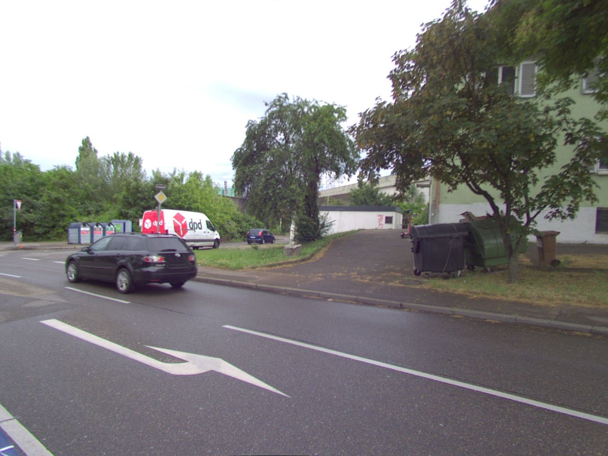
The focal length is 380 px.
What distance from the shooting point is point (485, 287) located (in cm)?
905

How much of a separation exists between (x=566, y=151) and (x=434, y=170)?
6667 millimetres

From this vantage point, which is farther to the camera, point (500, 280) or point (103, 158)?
point (103, 158)

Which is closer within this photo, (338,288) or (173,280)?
(173,280)

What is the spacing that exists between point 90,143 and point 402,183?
5506 cm

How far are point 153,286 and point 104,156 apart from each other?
131ft

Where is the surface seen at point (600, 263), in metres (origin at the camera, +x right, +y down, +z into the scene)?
(7.91, 0.92, 10.77)

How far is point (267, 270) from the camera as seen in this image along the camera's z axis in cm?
1261

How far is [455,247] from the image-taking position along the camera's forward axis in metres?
10.2

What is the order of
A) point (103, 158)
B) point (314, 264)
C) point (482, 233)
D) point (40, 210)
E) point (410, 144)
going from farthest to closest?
point (103, 158) > point (40, 210) > point (314, 264) > point (482, 233) > point (410, 144)

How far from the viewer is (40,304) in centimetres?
732

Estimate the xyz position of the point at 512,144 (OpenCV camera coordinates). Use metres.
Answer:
(4.57, -1.79, 8.72)

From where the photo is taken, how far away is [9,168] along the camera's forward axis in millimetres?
39716

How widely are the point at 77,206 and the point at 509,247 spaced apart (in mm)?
38852

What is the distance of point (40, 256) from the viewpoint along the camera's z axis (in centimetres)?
1986

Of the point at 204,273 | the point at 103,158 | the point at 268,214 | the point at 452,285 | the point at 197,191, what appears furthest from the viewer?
the point at 103,158

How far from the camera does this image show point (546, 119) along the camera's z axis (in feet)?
22.1

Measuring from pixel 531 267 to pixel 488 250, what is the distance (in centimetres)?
144

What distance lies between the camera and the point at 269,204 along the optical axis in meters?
16.3

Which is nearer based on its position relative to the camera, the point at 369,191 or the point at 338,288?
the point at 338,288

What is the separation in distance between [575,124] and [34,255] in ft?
80.4

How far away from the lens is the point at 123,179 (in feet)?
142

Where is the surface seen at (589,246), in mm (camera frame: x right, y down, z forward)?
(10197, 642, 14417)
